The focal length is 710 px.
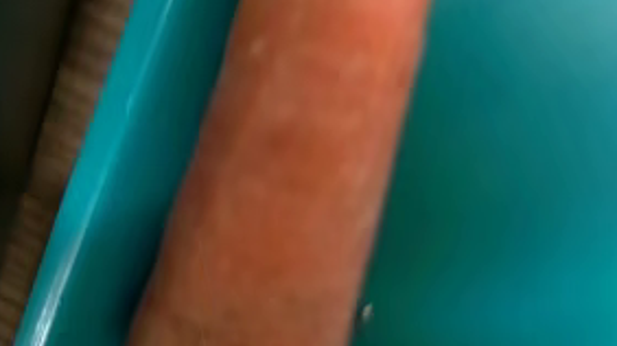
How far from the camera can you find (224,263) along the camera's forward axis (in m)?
0.082

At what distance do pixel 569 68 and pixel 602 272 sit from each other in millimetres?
27

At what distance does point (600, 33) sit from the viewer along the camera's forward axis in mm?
92

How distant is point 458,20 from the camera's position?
92mm

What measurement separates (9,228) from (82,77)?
0.027 m

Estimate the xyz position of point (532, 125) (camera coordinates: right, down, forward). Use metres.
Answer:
(0.028, -0.006, 0.095)

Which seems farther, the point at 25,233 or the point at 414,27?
the point at 25,233

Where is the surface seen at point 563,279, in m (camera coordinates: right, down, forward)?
(0.033, 0.014, 0.100)

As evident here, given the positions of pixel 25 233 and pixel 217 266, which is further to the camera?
pixel 25 233

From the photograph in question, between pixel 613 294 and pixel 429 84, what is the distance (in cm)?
3.7

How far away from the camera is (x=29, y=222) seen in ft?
0.340

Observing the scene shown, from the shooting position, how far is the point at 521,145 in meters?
0.096

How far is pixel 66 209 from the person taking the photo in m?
0.093

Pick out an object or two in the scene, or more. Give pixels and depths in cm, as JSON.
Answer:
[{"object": "small orange carrot", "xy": [265, 180], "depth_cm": 8.1}]

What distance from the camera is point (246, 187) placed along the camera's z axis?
0.082 m

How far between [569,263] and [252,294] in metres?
0.044

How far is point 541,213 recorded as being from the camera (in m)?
0.098
